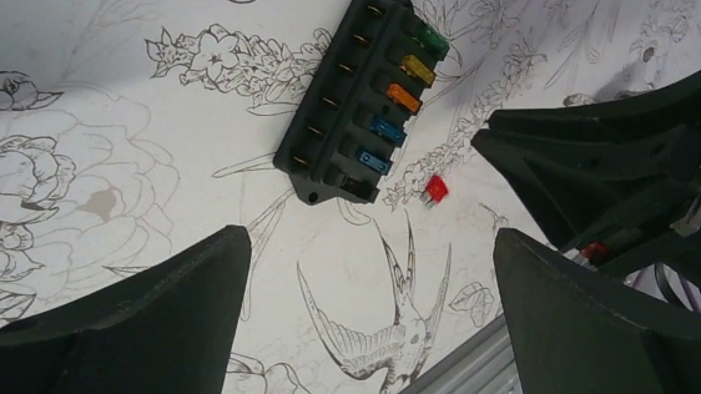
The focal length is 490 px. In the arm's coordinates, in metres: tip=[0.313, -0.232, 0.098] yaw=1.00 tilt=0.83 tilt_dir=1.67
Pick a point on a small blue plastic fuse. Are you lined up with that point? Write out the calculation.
Small blue plastic fuse: at (379, 125)
Going straight down, the gripper lands at: (224, 157)
Error right in the picture ≈ 0.059 m
Error up in the picture ≈ 0.010 m
Picture right, in the arm's axes = (cos(yaw), sin(yaw)) = (cos(1.00), sin(1.00)) = (0.540, 0.841)
Picture up, in the arm's axes = (-sin(yaw), cos(yaw)) = (-0.841, 0.540)
Move = error right × picture right + error up × picture up = 0.059 × (0.540, 0.841) + 0.010 × (-0.841, 0.540) = (0.023, 0.055) m
New position = tip + move = (0.313, -0.232) + (0.023, 0.055) = (0.336, -0.177) m
Length of the move = √(0.023² + 0.055²) = 0.060 m
Lined up (within 0.02 m)? 0.060 ≥ 0.02, so no
